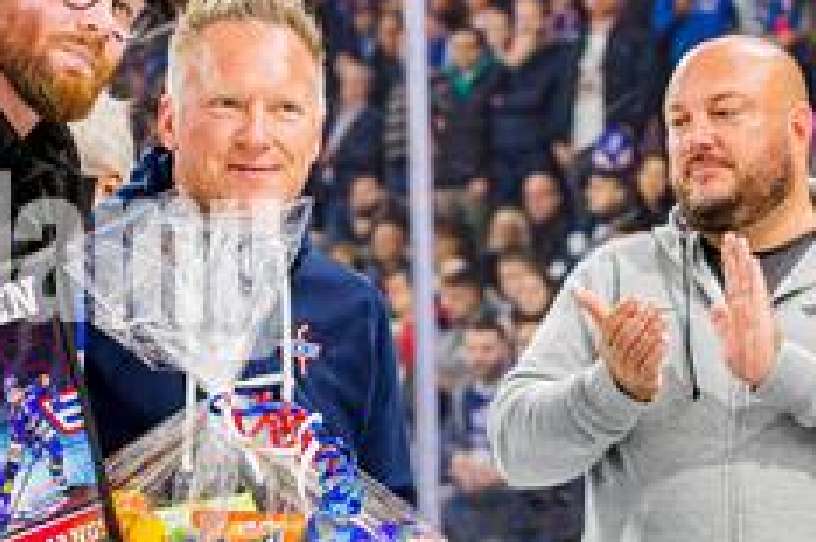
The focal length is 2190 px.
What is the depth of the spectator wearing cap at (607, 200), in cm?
410.9
